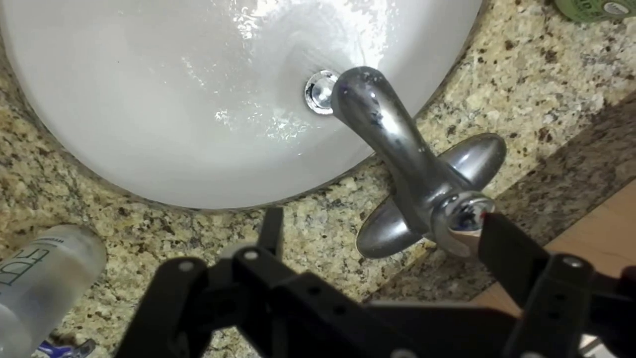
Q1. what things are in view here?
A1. i can see a white sink, a metal faucet, a speckled stone counter, a clear bottle, part of a green container and the black gripper.

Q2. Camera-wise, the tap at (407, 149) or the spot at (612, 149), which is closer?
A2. the tap at (407, 149)

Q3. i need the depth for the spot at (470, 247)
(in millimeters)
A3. roughly 241 mm

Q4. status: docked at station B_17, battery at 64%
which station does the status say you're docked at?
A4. it says i'm docked at station B_17.

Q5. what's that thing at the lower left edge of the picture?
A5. a clear plastic bottle

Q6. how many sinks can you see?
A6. there's one sink.

